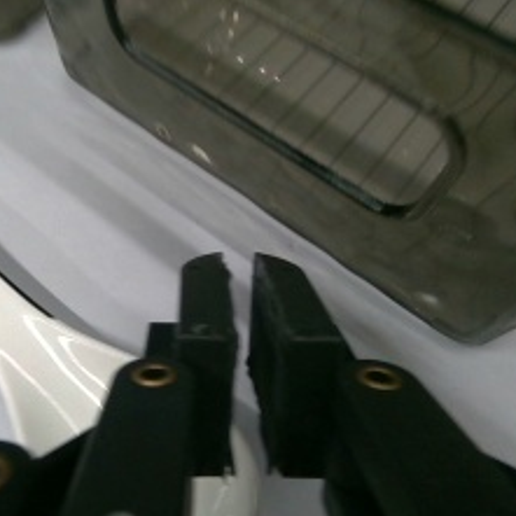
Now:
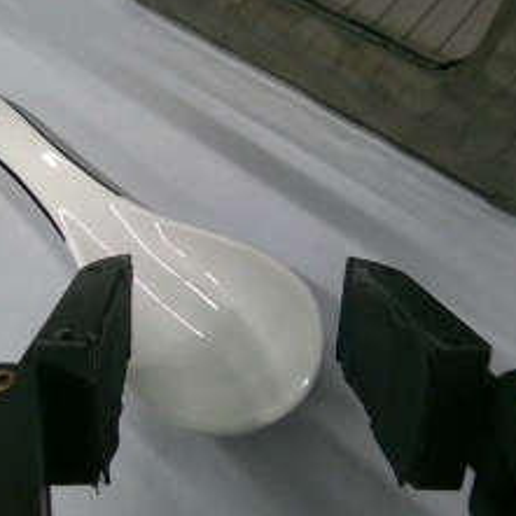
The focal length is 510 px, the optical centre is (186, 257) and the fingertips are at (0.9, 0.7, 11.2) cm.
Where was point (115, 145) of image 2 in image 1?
[50, 247]
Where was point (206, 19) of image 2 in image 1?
[151, 116]
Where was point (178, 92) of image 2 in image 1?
[120, 189]
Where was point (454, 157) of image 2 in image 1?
[395, 281]
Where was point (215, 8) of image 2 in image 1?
[160, 108]
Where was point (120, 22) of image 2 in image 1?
[60, 104]
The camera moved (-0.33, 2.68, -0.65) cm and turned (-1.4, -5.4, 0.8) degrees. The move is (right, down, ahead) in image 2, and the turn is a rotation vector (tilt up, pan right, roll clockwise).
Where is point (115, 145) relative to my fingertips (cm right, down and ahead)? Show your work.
In image 1: (50, 247)
Lens distortion: small
Corrected for the turn = (50, 247) rotated by (1.4, 5.4, -0.8) degrees = (100, 236)
Parallax in y = 236 - 145 = 91 px
Pixels from centre = 236 - 257 = -21 px
Depth = (focal length × move down - pixels from centre × move ahead) / parallax = (510 × 2.68 - (-21) × (-0.65)) / 91 = (1366.8 - 13.65) / 91 = 1353.15 / 91 = 14.9 cm
Right of the camera = (x - centre x) × depth / focal length = (115 - 186) × 14.9 / 510 = -2.1 cm
Down from the camera = (y - centre y) × depth / focal length = (145 - 257) × 14.9 / 510 = -3.3 cm
Offset = (right, down, depth) - fingertips = (-2.1, -3.3, 14.9) - (0.9, 0.7, 11.2) = (-3.0, -4.0, 3.7) cm
Between the fingers? no
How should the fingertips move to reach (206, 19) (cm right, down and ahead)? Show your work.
In image 1: (151, 116)
Lens distortion: small
Corrected for the turn = (151, 116) rotated by (1.4, 5.4, -0.8) degrees = (197, 103)
Parallax in y = 103 - 19 = 84 px
Pixels from centre = 103 - 257 = -154 px
Depth = (focal length × move down - pixels from centre × move ahead) / parallax = (510 × 2.68 - (-154) × (-0.65)) / 84 = (1366.8 - 100.1) / 84 = 1266.7 / 84 = 15.1 cm
Right of the camera = (x - centre x) × depth / focal length = (206 - 186) × 15.1 / 510 = 0.6 cm
Down from the camera = (y - centre y) × depth / focal length = (19 - 257) × 15.1 / 510 = -7.0 cm
Offset = (right, down, depth) - fingertips = (0.6, -7.0, 15.1) - (0.9, 0.7, 11.2) = (-0.3, -7.7, 3.9) cm
Between the fingers? no
